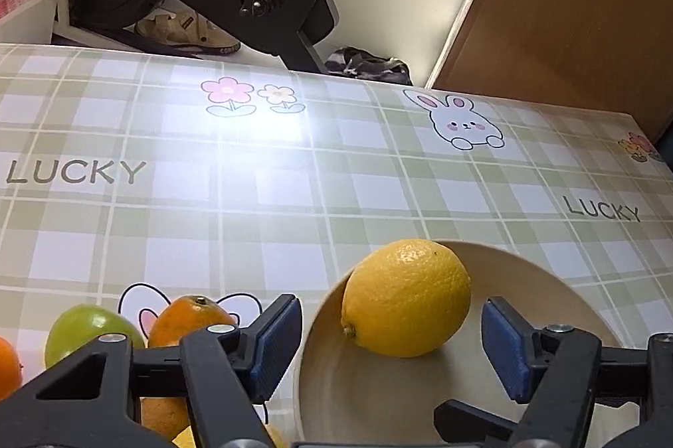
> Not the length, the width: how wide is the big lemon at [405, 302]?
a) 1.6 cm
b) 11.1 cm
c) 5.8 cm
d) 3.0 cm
c)
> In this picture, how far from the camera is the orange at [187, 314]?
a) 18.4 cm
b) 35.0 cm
a)
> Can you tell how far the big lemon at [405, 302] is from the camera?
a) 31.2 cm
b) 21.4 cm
b)
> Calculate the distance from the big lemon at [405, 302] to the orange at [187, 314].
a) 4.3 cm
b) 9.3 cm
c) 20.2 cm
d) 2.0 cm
b)
